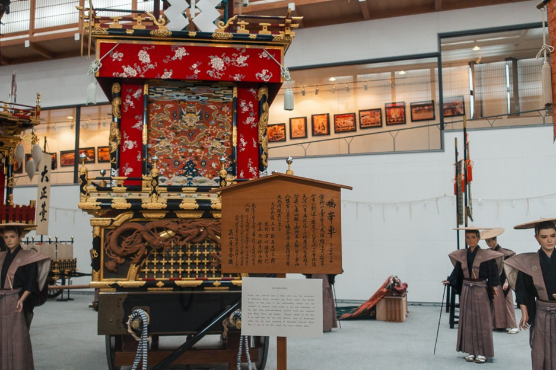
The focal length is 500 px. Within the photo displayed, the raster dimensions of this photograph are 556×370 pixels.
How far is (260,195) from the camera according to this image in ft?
9.04

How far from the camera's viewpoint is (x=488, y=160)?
1059 centimetres

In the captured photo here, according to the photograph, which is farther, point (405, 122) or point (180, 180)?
point (405, 122)

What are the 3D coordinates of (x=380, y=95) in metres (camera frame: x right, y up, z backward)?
(2.35, 2.05, -11.71)

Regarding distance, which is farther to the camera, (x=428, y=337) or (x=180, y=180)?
(x=428, y=337)

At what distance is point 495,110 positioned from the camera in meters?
11.1

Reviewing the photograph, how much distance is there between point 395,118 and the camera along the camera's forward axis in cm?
1150

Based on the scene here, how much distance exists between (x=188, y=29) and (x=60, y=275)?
7.94 m

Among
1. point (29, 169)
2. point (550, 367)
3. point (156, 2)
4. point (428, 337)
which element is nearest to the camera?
point (550, 367)

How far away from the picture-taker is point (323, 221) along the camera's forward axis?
104 inches

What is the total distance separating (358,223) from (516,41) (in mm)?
5321

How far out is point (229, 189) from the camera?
9.23 ft

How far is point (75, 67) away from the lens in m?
13.4

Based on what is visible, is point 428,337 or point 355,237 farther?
point 355,237

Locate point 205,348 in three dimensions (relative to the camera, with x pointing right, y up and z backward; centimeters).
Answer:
(-63, -141, -427)

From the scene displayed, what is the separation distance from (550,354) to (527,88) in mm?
8694

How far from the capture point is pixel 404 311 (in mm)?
8833

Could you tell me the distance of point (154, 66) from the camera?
468 cm

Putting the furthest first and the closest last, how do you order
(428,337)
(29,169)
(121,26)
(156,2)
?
(29,169), (428,337), (156,2), (121,26)

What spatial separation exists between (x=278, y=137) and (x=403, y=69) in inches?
129

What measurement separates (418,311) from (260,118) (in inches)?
256

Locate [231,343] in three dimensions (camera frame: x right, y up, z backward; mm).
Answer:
(-397, -1353, -4273)

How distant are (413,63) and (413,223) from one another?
12.0 ft
